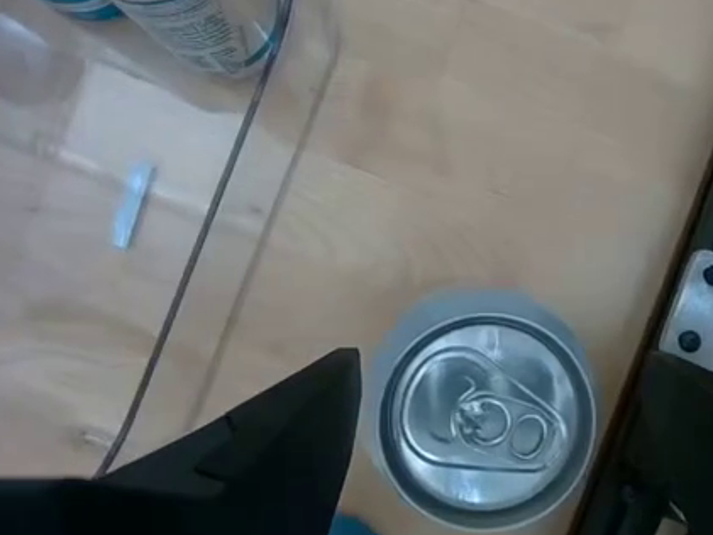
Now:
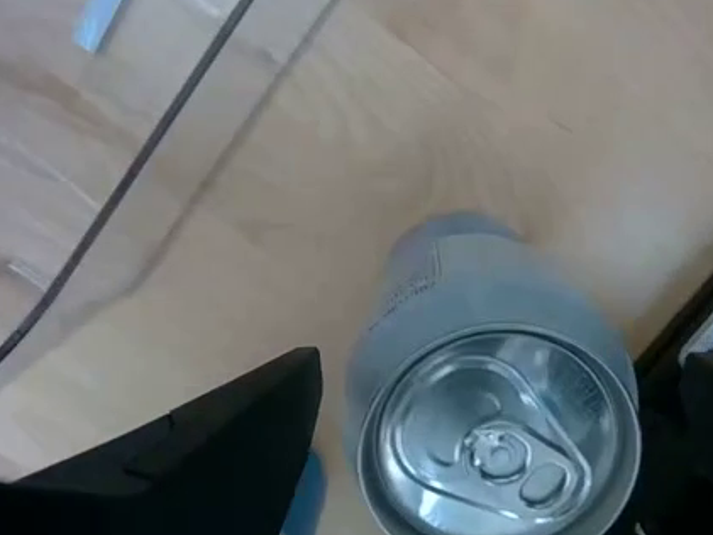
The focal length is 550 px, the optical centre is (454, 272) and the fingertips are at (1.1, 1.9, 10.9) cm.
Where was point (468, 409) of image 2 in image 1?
[450, 392]
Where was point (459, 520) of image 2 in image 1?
[475, 487]
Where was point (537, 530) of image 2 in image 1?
[538, 480]
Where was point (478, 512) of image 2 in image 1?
[485, 474]
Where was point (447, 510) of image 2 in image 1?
[462, 480]
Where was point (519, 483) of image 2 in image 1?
[507, 441]
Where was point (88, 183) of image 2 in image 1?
[135, 345]
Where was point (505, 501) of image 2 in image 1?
[503, 460]
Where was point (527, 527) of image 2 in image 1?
[529, 479]
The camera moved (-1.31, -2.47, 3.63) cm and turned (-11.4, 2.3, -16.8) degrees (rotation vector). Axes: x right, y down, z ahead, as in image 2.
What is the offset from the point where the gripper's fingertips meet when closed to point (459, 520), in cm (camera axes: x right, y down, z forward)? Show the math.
Same point in image 1: (475, 487)
Lens distortion: small
With the camera's turn undone = (475, 487) rotated by (11.4, -2.3, 16.8) degrees = (408, 364)
Disparity in y = 364 - 520 = -156 px
Pixels from centre = 364 - 272 = 92 px
Depth = (focal length * move down - pixels from centre * move ahead) / disparity = (550 * (-2.47) - 92 * 3.63) / (-156) = (-1358.5 - 333.96) / (-156) = -1692.46 / (-156) = 10.8 cm
Right of the camera = (x - centre x) * depth / focal length = (459 - 454) * 10.8 / 550 = 0.1 cm
Down from the camera = (y - centre y) * depth / focal length = (520 - 272) * 10.8 / 550 = 4.9 cm
Offset = (right, down, depth) - fingertips = (0.1, 4.9, 10.8) - (1.1, 1.9, 10.9) = (-1.0, 3.0, -0.1) cm
Would closing now pinch that exact spot? no
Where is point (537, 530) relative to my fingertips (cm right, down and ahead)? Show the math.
Same point in image 1: (538, 480)
Lens distortion: small
With the camera's turn undone = (538, 480) rotated by (11.4, -2.3, 16.8) degrees = (467, 374)
Disparity in y = 374 - 530 = -156 px
Pixels from centre = 374 - 272 = 102 px
Depth = (focal length * move down - pixels from centre * move ahead) / disparity = (550 * (-2.47) - 102 * 3.63) / (-156) = (-1358.5 - 370.26) / (-156) = -1728.76 / (-156) = 11.1 cm
Right of the camera = (x - centre x) * depth / focal length = (537 - 454) * 11.1 / 550 = 1.7 cm
Down from the camera = (y - centre y) * depth / focal length = (530 - 272) * 11.1 / 550 = 5.2 cm
Offset = (right, down, depth) - fingertips = (1.7, 5.2, 11.1) - (1.1, 1.9, 10.9) = (0.6, 3.3, 0.2) cm
Would closing now pinch that exact spot? no
